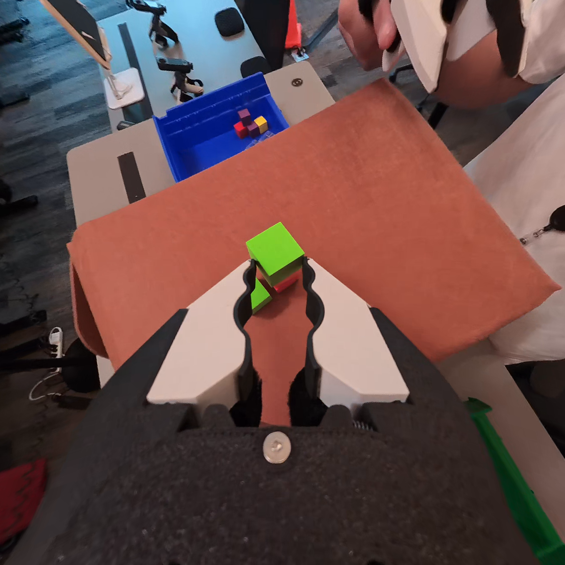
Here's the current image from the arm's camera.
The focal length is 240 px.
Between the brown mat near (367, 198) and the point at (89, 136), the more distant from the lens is the point at (89, 136).
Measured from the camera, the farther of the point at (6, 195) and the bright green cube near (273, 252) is the point at (6, 195).
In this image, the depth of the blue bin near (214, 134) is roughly 0.642 metres.
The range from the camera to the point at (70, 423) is 1.445 metres.
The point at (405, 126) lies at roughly 0.229 metres from the camera.
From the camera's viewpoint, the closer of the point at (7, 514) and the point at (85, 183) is the point at (85, 183).
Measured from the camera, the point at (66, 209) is 1.903 metres away.
